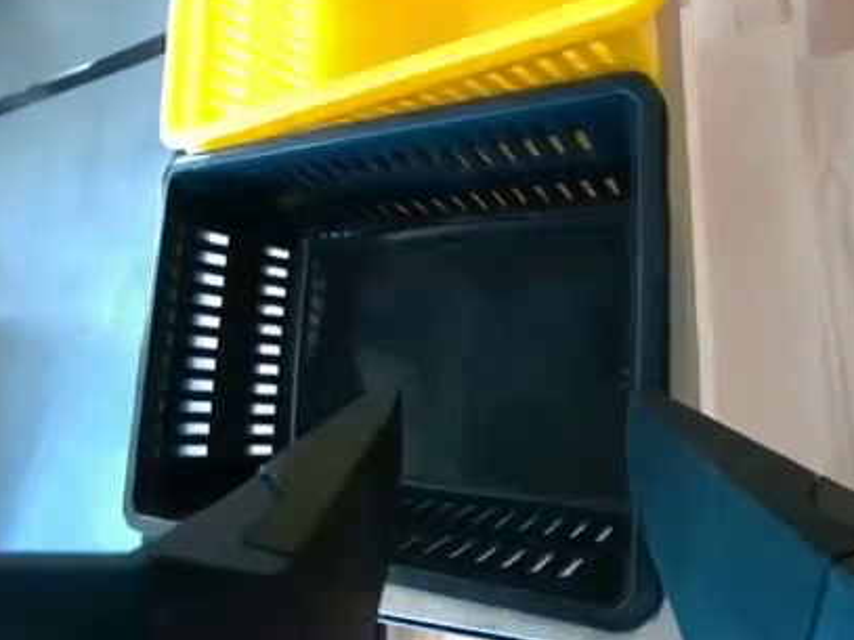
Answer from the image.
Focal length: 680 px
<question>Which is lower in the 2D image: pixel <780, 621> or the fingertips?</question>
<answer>pixel <780, 621></answer>
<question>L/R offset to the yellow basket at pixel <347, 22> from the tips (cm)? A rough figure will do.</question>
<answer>6 left</answer>
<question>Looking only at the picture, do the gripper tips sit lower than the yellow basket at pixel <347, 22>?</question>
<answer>yes</answer>
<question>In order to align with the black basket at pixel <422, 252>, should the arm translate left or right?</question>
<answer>left</answer>
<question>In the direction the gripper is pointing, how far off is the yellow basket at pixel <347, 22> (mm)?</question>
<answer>187</answer>
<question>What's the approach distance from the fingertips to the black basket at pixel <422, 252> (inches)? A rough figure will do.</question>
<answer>5</answer>
